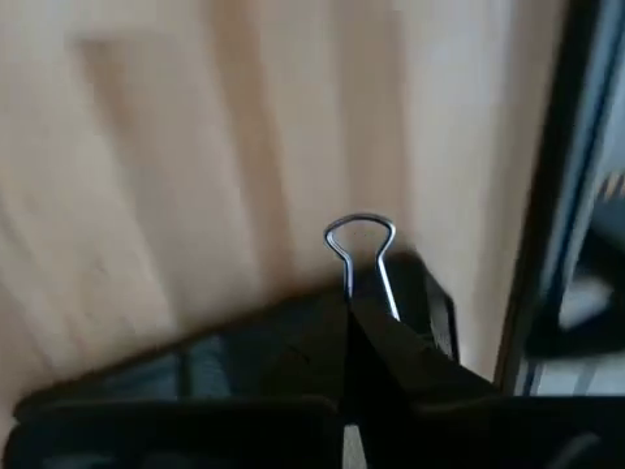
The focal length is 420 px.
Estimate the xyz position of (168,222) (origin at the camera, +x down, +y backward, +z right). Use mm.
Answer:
(-5, -163, -56)

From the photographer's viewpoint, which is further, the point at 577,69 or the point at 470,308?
the point at 470,308

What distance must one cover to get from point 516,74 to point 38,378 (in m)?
0.242

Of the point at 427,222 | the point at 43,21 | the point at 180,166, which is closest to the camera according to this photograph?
the point at 43,21

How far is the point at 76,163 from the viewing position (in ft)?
0.469

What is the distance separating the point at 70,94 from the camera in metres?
0.132

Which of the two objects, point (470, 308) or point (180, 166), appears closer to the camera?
point (180, 166)

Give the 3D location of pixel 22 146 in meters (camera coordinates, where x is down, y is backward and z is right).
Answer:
(-0.029, -0.136, -0.094)

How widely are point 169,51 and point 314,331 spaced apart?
104 millimetres

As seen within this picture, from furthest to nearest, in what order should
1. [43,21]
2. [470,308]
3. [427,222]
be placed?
[470,308] > [427,222] > [43,21]

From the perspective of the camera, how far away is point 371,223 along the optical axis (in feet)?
0.626

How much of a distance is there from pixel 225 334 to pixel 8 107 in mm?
121

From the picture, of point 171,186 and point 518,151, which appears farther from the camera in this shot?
point 518,151

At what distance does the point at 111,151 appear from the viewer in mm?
144

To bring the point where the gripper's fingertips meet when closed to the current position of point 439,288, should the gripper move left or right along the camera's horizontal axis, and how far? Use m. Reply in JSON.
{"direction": "right", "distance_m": 0.052}

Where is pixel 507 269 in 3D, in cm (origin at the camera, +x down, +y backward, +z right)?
(1.9, -23.3, 10.7)

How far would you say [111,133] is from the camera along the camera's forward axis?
0.141 m

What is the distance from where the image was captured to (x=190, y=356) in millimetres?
195

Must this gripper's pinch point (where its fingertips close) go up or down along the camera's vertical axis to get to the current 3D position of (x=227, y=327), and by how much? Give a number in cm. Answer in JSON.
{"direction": "down", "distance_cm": 2.5}

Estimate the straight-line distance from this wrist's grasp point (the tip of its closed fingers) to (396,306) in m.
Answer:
0.096

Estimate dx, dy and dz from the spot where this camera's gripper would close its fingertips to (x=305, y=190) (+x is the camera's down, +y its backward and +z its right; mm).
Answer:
(-37, -64, -13)

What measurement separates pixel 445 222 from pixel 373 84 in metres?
0.079

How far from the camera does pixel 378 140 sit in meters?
0.170

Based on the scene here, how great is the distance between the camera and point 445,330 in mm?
201

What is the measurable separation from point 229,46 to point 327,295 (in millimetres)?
117

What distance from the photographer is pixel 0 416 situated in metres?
0.190

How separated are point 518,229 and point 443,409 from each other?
0.195m
